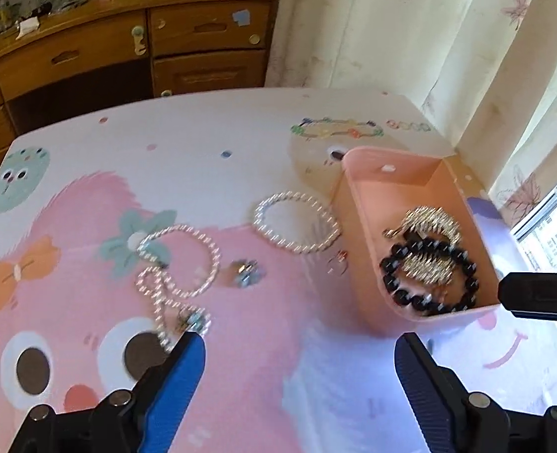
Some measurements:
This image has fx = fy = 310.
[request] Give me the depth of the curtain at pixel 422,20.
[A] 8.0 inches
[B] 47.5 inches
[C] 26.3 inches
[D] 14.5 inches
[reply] D
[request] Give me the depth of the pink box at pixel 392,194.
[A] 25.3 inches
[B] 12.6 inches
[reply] B
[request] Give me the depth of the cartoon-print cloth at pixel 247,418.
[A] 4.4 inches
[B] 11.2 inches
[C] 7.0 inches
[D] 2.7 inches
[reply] C
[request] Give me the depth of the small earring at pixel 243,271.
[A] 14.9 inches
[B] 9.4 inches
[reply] B
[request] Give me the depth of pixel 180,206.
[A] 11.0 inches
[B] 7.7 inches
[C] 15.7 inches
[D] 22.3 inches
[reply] A
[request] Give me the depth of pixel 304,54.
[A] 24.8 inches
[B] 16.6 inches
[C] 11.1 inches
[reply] A
